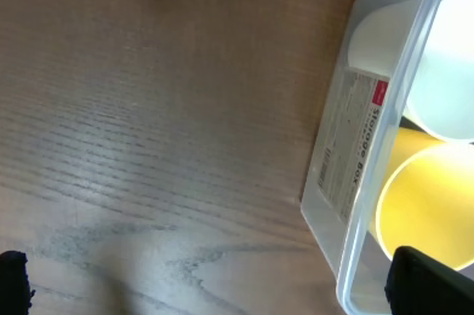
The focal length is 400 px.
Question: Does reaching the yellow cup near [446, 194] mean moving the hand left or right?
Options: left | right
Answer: right

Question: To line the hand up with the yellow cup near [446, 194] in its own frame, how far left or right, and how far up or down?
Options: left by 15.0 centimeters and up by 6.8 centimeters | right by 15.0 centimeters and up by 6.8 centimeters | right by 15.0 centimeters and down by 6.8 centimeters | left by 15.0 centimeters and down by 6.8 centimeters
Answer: right by 15.0 centimeters and down by 6.8 centimeters

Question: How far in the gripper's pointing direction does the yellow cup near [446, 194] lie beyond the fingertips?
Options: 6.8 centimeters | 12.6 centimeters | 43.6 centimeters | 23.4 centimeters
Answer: 12.6 centimeters

